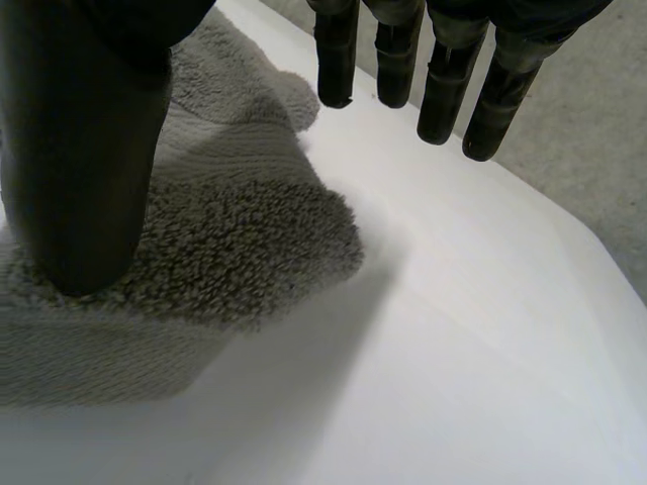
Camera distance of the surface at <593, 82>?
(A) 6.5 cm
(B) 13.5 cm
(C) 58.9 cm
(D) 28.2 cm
(C)

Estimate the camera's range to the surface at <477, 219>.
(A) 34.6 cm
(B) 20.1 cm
(A)

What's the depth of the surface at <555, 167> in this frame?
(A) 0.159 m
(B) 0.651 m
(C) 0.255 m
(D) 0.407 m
(B)

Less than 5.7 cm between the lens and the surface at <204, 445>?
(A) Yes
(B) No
(B)

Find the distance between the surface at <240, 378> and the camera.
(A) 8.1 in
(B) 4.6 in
(B)

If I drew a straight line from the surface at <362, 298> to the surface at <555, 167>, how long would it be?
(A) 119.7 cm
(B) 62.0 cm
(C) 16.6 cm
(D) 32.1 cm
(B)

